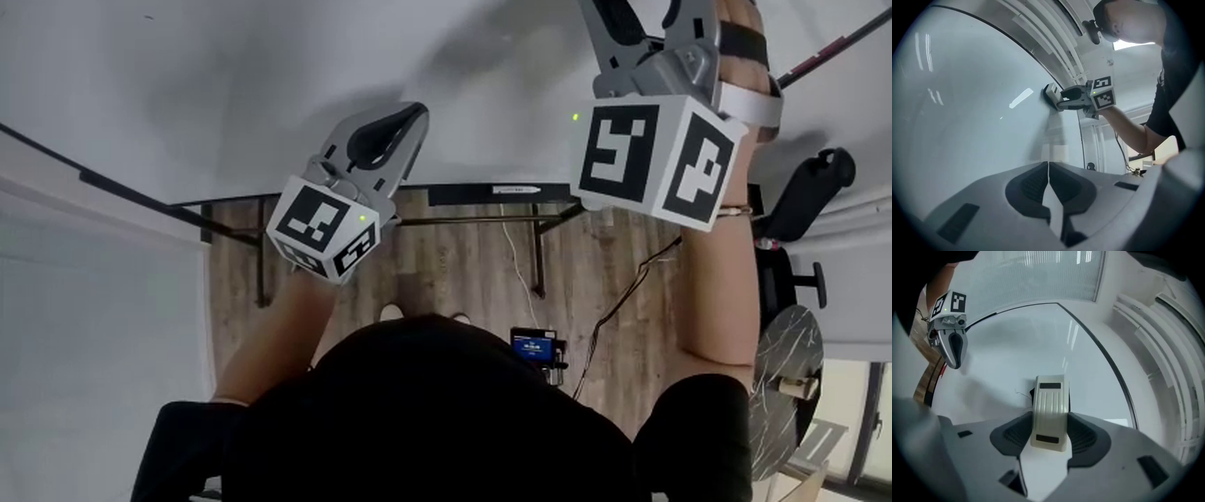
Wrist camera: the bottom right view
1. The spot at pixel <1061, 407> or the whiteboard @ <1014, 349>, which one's closer?
[A] the whiteboard @ <1014, 349>
[B] the spot at pixel <1061, 407>
B
2. From this vantage point, how far off is the eraser @ <1049, 410>?
[A] 19.7 cm
[B] 9.5 cm
[C] 13.7 cm
B
3. Tell me the distance from the viewpoint to the spot at pixel <1028, 381>.
[A] 8.1 cm
[B] 15.9 cm
B
